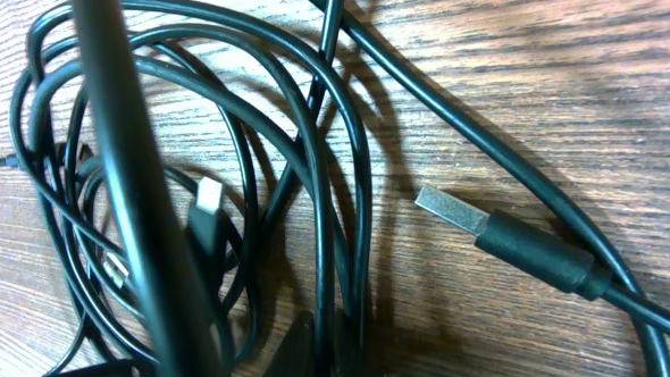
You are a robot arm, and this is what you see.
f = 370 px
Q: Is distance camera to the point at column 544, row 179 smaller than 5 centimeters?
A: nope
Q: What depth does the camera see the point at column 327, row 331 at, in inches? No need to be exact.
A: roughly 3 inches
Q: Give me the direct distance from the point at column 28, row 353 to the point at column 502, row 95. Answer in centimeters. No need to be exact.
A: roughly 26 centimeters
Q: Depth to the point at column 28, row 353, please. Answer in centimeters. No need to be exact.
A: roughly 20 centimeters
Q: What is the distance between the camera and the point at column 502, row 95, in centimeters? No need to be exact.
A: roughly 7 centimeters
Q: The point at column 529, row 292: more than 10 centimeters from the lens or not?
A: nope
